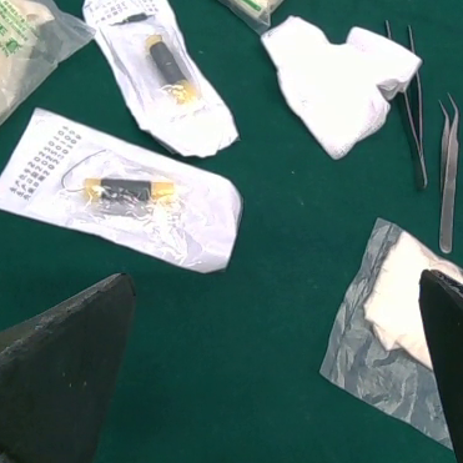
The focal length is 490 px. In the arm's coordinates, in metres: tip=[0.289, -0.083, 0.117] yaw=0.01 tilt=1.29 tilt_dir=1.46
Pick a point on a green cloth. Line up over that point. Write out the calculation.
Green cloth: at (225, 407)
Spot straight below the gripper: (204, 330)
Error right in the image ≈ 0.013 m
Error up in the image ≈ -0.034 m
Image right, in the arm's axes = (cos(yaw), sin(yaw)) = (cos(0.01), sin(0.01)) = (1.000, 0.010)
Image up, in the arm's axes = (-sin(yaw), cos(yaw)) = (-0.010, 1.000)
Move = error right × image right + error up × image up = 0.013 × (1.000, 0.010) + (-0.034) × (-0.010, 1.000) = (0.013, -0.034) m
New position = tip + move = (0.289, -0.083) + (0.013, -0.034) = (0.302, -0.117) m
Distance to move = √(0.013² + (-0.034)²) = 0.036 m
Lined up before moving (within 0.02 m)? 0.036 ≥ 0.02, so no
